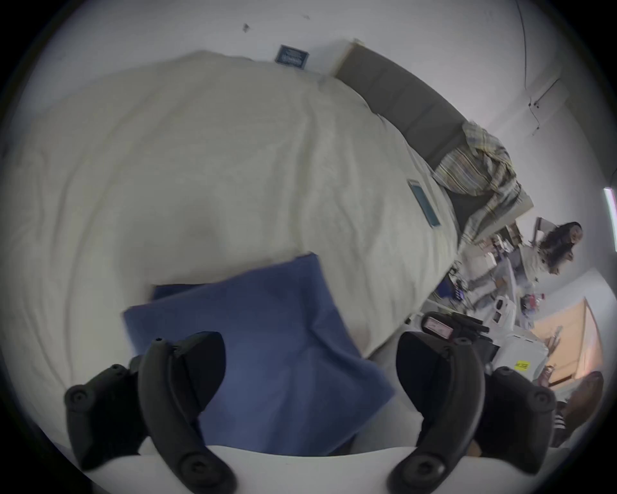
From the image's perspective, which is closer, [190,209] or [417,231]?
[190,209]

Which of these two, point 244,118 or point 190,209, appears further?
point 244,118

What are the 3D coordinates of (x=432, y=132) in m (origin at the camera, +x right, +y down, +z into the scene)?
(0.482, -0.450, 0.516)

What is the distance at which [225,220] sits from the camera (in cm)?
21.9

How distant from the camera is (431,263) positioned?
390 mm

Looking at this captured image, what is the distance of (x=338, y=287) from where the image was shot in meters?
0.251

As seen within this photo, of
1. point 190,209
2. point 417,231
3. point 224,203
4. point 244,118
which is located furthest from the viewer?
point 417,231

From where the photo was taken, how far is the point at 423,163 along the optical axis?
568 millimetres

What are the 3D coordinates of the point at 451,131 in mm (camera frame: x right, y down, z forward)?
(532, -431, 449)

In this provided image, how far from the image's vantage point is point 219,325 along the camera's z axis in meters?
0.158

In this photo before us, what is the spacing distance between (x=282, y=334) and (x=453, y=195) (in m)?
0.722

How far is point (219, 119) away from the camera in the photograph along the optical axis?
0.278m

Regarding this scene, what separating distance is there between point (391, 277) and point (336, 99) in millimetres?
669

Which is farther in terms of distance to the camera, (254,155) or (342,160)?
(342,160)

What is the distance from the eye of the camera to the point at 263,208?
0.821 feet

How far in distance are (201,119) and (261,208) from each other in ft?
0.788

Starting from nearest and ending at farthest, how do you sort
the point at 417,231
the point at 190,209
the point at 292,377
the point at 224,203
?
the point at 292,377 < the point at 190,209 < the point at 224,203 < the point at 417,231

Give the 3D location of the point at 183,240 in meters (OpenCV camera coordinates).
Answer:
(-0.150, -0.009, 0.186)

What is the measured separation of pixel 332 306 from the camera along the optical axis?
0.215 metres

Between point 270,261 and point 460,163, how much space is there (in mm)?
701

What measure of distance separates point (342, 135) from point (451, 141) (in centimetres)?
45.0

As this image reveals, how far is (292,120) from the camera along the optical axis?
0.364 meters

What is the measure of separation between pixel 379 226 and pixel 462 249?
1.455 ft
